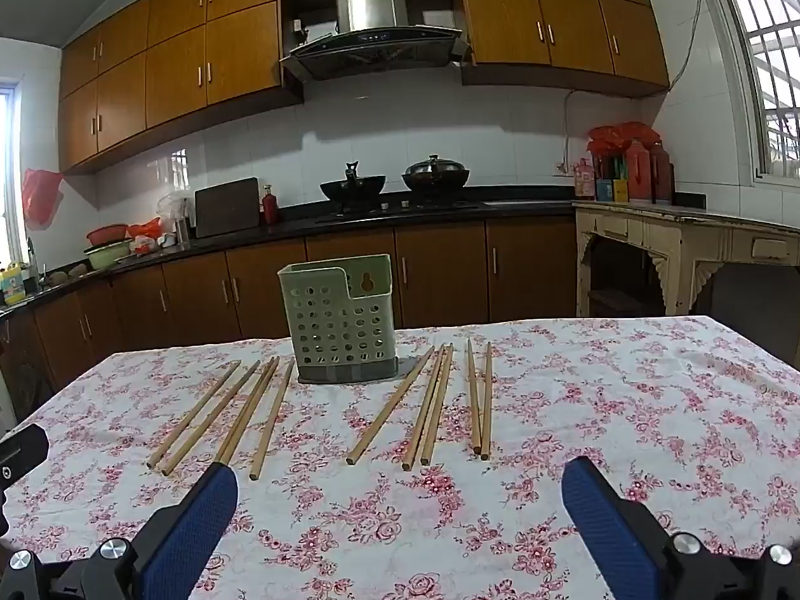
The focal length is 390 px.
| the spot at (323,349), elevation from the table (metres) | 0.04 |
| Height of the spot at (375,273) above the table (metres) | 0.12 |
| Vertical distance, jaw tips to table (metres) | 0.14 |
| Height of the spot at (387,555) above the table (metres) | 0.00 |
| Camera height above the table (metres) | 0.22 |
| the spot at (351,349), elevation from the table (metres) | 0.04 |
